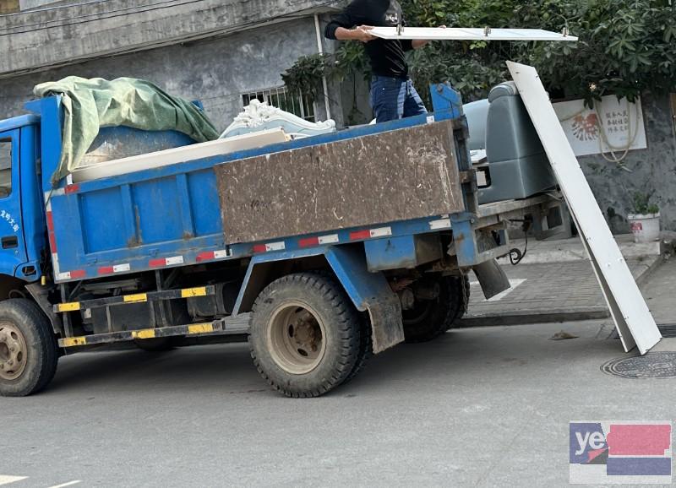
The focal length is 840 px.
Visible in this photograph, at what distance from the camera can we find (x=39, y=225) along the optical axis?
7719 millimetres

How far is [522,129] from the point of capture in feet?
22.2

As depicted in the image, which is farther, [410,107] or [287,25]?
[287,25]

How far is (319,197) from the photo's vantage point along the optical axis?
637 cm

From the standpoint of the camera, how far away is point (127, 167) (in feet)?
24.2

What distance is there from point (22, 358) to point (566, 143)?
5328mm

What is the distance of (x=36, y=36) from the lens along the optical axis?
15.8 m

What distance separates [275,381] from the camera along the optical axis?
21.9 ft

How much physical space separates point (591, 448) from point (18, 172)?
562 centimetres

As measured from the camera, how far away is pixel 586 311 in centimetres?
819

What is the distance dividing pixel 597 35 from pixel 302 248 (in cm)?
686

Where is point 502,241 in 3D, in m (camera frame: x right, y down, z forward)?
(1.32, -0.02, 6.74)

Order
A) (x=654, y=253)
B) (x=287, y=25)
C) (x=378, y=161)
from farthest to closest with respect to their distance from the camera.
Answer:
(x=287, y=25)
(x=654, y=253)
(x=378, y=161)

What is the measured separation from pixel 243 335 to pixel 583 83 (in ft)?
20.4

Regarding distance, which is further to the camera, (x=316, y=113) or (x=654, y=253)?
(x=316, y=113)

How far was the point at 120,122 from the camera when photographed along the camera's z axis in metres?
7.99

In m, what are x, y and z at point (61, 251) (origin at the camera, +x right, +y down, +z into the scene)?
(-2.50, 0.06, 7.55)

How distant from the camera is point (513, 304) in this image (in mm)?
9094

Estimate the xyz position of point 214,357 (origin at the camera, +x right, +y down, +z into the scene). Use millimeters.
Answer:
(-1335, 1225, 9031)

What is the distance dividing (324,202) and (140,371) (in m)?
3.58

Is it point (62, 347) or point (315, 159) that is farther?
point (62, 347)

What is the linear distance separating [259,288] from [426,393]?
66.2 inches

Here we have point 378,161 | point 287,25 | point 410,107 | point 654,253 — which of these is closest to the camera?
point 378,161
